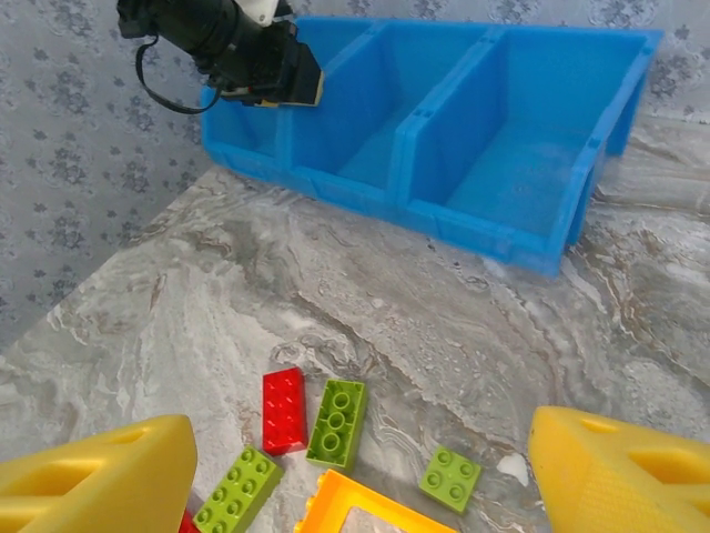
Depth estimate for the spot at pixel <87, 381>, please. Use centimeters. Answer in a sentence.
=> The depth of the spot at pixel <87, 381> is 43.7 centimeters.
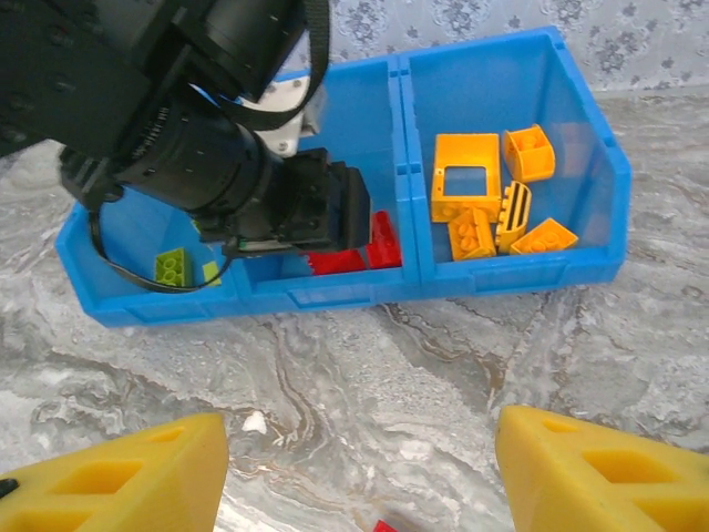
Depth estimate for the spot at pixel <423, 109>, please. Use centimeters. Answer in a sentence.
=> The depth of the spot at pixel <423, 109> is 46.1 centimeters.
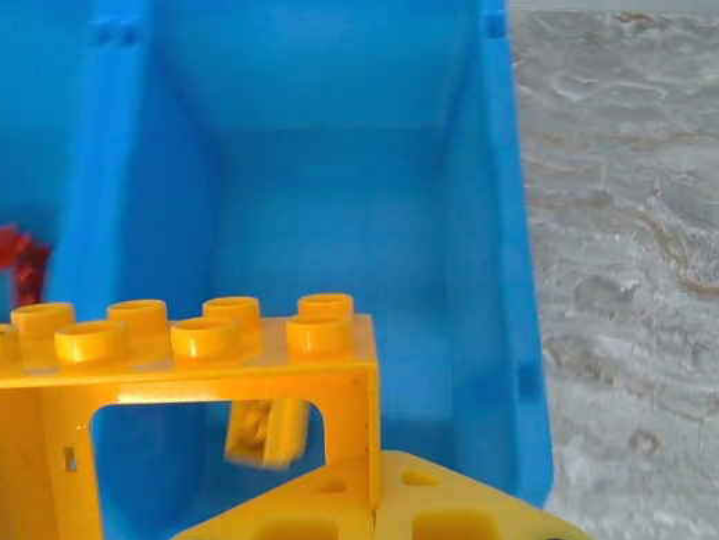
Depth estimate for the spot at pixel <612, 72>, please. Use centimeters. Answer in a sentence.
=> The depth of the spot at pixel <612, 72> is 33.1 centimeters.
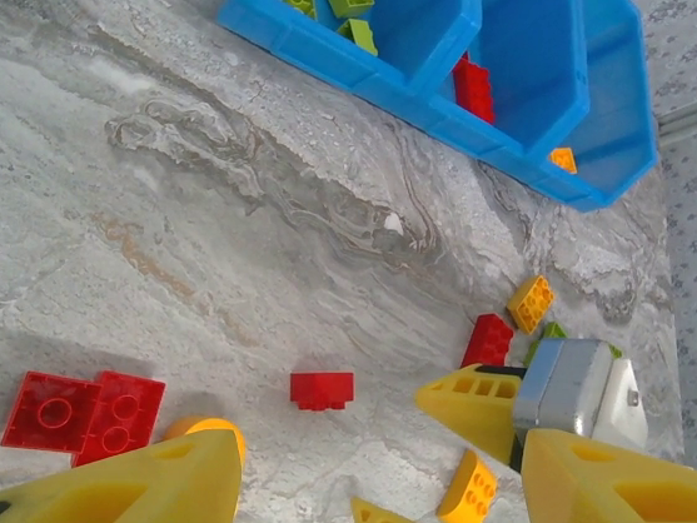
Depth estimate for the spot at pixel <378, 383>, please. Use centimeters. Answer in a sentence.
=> The depth of the spot at pixel <378, 383> is 38.2 centimeters.
